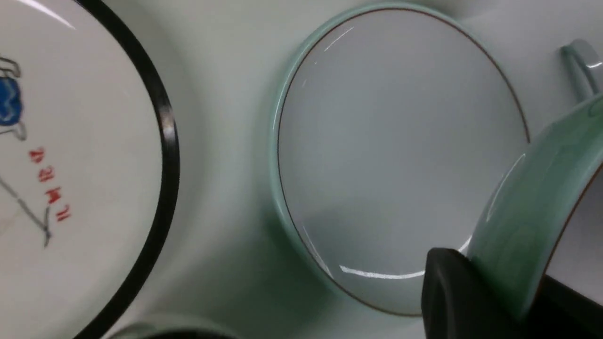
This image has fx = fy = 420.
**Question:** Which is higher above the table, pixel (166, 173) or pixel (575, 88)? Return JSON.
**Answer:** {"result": "pixel (166, 173)"}

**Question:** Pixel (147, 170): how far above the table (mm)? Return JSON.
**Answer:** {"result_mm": 16}

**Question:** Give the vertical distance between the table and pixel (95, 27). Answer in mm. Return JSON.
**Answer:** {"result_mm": 20}

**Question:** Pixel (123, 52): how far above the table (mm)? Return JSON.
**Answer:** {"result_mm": 22}

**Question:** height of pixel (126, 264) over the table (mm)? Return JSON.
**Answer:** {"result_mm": 15}

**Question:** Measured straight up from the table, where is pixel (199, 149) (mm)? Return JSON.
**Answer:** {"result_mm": 0}

